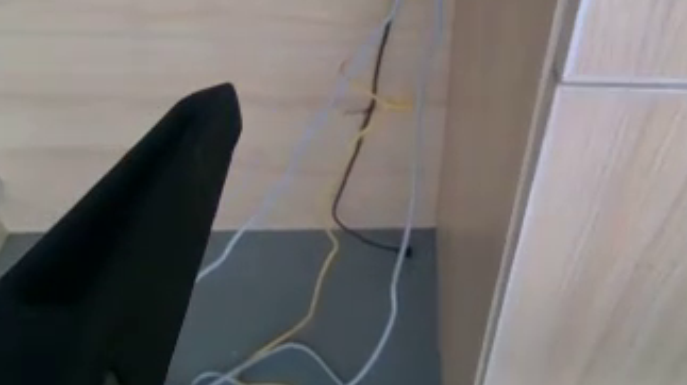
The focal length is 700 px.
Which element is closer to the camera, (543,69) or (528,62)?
(543,69)

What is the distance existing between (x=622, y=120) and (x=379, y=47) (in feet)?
2.002

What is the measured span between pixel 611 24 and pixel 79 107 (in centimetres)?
91.8

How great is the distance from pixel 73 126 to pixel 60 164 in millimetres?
97

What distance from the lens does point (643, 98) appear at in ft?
1.155

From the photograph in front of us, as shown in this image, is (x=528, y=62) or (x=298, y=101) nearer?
(x=528, y=62)

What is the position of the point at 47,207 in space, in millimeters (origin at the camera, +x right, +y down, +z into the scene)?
(-482, 23, 1279)

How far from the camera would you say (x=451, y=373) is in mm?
901

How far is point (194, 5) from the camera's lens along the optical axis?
925mm

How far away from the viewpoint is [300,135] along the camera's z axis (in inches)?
43.10

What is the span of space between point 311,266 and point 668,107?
898 mm

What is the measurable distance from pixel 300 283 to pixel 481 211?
0.630 metres

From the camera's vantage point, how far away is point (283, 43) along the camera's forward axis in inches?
37.70

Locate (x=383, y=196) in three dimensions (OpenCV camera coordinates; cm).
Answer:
(6.9, 1.1, 118.8)

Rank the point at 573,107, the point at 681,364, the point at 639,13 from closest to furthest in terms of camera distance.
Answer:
the point at 639,13
the point at 573,107
the point at 681,364

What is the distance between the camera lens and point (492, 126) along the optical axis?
547 millimetres

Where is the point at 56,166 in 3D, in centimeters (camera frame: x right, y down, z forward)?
(-44.0, -4.1, 119.4)

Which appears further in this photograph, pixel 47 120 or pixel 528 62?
pixel 47 120

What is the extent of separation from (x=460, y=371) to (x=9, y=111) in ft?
2.455

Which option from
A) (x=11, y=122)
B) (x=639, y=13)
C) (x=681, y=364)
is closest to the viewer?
(x=639, y=13)

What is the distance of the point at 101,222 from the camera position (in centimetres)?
9.9

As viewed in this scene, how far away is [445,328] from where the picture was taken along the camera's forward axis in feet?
3.365

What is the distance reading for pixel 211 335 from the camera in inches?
46.03
